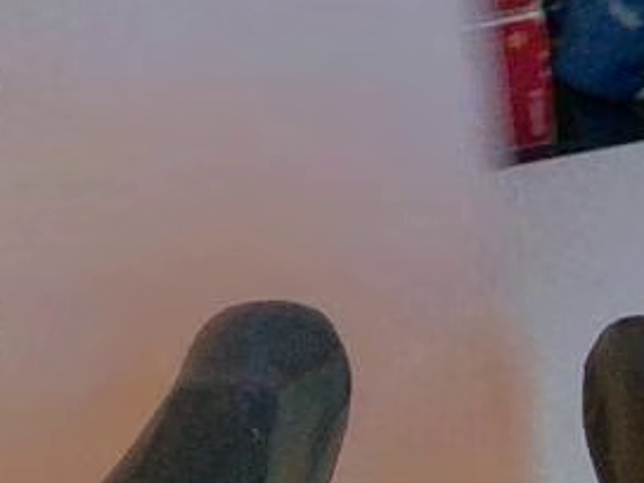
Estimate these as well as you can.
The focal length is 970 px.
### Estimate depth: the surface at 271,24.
4.5 inches

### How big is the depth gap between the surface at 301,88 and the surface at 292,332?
1.0 inches

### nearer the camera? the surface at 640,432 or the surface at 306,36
the surface at 640,432

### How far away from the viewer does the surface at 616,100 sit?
30.7 inches

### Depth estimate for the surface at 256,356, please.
3.3 inches

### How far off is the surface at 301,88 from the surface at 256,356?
1.7 inches

